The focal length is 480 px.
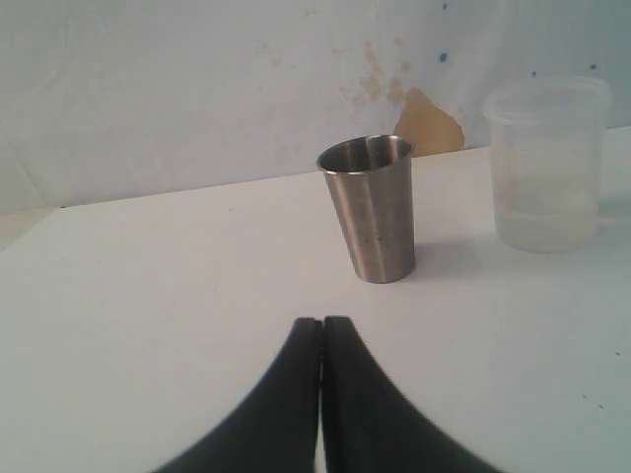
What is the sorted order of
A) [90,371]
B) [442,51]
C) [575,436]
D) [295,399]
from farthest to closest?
[442,51] > [90,371] > [575,436] > [295,399]

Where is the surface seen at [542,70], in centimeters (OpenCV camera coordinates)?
(29.4, -18.6, 63.1)

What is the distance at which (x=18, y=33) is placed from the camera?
65.9 cm

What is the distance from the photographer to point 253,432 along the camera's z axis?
69 mm

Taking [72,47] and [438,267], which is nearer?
[438,267]

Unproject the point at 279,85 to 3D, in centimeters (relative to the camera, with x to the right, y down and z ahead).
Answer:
(-4.7, -17.8, 66.8)

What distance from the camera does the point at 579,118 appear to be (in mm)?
389

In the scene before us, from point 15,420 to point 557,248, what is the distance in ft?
1.601

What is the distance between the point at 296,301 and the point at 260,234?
154 mm

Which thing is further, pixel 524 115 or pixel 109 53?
pixel 109 53

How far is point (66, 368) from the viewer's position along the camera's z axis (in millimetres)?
443

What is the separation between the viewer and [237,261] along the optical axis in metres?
0.548

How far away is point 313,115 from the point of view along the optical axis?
687mm

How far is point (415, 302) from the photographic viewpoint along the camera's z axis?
1.412 feet

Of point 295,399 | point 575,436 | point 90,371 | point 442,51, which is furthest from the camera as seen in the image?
point 442,51

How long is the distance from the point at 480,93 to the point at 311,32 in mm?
239

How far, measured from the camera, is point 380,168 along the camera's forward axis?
392 millimetres

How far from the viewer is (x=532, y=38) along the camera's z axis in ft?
2.009

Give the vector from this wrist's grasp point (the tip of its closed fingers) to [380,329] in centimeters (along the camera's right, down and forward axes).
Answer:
(5.4, 6.5, 28.9)

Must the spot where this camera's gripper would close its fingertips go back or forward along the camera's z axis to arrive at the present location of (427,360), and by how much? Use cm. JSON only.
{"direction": "forward", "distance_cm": 24.8}

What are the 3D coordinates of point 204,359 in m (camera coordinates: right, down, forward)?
(-0.094, 0.124, 0.418)

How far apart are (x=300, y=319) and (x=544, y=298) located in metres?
0.205

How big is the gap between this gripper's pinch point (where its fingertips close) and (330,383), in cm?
2.6

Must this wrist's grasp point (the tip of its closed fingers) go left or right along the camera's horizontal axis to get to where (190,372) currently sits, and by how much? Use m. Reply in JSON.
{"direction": "left", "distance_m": 0.104}

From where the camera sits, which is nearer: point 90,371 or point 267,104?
point 90,371

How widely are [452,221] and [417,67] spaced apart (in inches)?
8.95

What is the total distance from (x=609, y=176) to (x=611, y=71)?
0.536 feet
